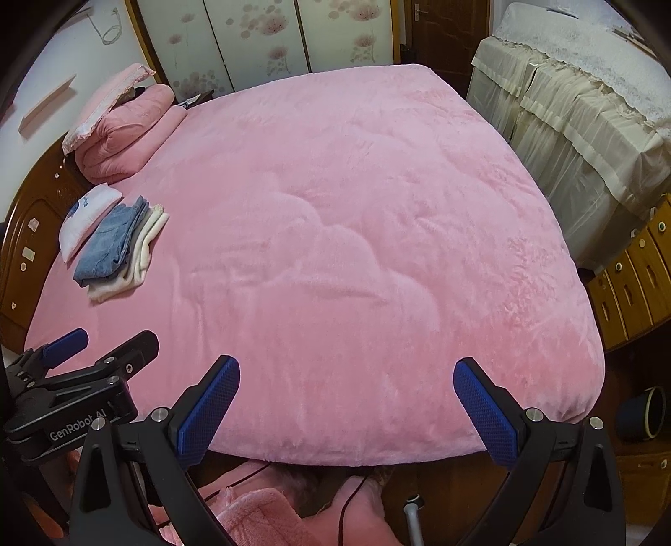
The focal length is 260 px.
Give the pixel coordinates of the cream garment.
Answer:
(143, 261)

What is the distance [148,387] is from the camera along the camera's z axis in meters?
0.374

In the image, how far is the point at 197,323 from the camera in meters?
0.429

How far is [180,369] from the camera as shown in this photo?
0.390m

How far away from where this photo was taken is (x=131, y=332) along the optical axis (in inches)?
16.68

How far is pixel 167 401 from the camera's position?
0.361 metres

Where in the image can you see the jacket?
[111, 244]
